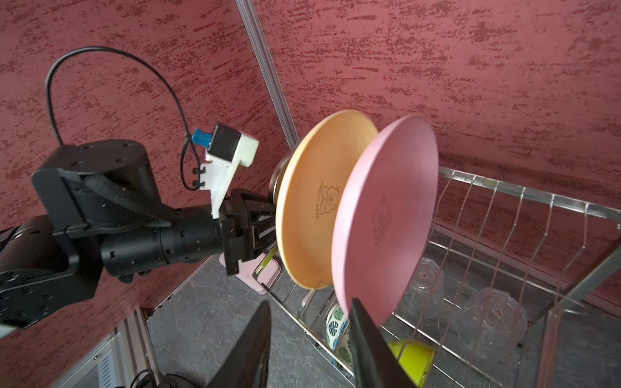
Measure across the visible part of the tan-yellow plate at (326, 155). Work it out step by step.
Physical span ~ 16.8 cm
Edge pixels: (292, 278), (343, 111)
Span in the image = sqrt((343 - 292)**2 + (278 - 111)**2) = 175 px
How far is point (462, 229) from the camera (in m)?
0.57
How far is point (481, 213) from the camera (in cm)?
49.2
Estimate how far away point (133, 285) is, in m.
0.66
